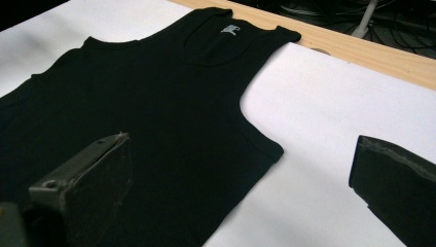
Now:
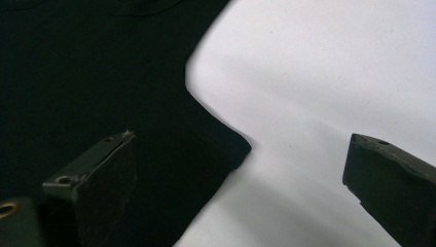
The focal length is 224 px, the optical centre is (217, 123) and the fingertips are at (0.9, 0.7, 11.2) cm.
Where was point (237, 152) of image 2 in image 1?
[275, 153]
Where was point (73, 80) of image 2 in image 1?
[161, 102]
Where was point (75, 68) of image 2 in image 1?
[161, 95]
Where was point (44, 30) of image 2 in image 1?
[133, 66]
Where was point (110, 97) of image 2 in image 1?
[190, 115]
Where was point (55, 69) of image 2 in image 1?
[146, 94]
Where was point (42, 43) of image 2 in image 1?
[133, 75]
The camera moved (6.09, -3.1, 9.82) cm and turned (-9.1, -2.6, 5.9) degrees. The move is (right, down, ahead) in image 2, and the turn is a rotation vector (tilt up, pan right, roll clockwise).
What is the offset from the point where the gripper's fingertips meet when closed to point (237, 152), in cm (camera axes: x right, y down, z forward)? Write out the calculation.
In image 1: (275, 153)
Lens distortion: small
Without the rotation = (275, 153) rotated by (9.1, 2.6, -5.9) degrees = (287, 111)
Parallax in x = 287 - 237 = 50 px
Pixels from centre = 287 - 217 = 70 px
Depth = (focal length × move right - pixels from centre × move ahead) / parallax = (224 × 6.09 - 70 × 9.82) / 50 = (1364.16 - 687.4) / 50 = 676.76 / 50 = 13.5 cm
Right of the camera = (x - centre x) × depth / focal length = (237 - 217) × 13.5 / 224 = 1.2 cm
Down from the camera = (y - centre y) × depth / focal length = (152 - 123) × 13.5 / 224 = 1.7 cm
From the fingertips = (right, down, depth) - fingertips = (1.2, 1.7, 13.5) - (0.9, 0.7, 11.2) = (0.3, 1.0, 2.3) cm
Would closing now pinch that exact spot? no
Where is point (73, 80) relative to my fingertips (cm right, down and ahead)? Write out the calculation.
In image 1: (161, 102)
Lens distortion: small
Without the rotation = (161, 102) rotated by (9.1, 2.6, -5.9) degrees = (167, 71)
Parallax in x = 167 - 73 = 94 px
Pixels from centre = 167 - 217 = -50 px
Depth = (focal length × move right - pixels from centre × move ahead) / parallax = (224 × 6.09 - (-50) × 9.82) / 94 = (1364.16 - (-491)) / 94 = 1855.16 / 94 = 19.7 cm
Right of the camera = (x - centre x) × depth / focal length = (73 - 217) × 19.7 / 224 = -12.7 cm
Down from the camera = (y - centre y) × depth / focal length = (80 - 123) × 19.7 / 224 = -3.8 cm
From the fingertips = (right, down, depth) - fingertips = (-12.7, -3.8, 19.7) - (0.9, 0.7, 11.2) = (-13.6, -4.5, 8.5) cm
Would closing now pinch that exact spot? no
